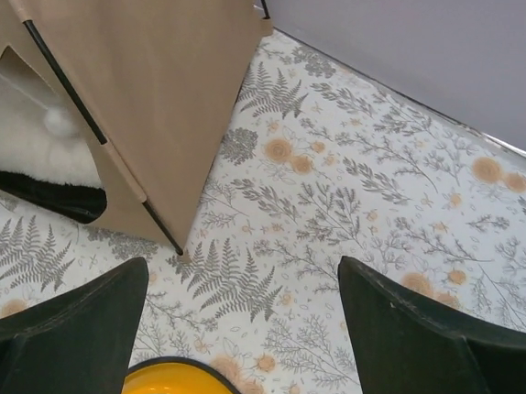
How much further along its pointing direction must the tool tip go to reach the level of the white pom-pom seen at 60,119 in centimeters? roughly 25.7 centimetres
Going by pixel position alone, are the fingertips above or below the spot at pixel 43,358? above
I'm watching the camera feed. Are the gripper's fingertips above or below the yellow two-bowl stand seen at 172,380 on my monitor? above
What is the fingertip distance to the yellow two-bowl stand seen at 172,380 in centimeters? roughly 31.4 centimetres
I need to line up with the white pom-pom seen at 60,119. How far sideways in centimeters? left: 20.5 centimetres
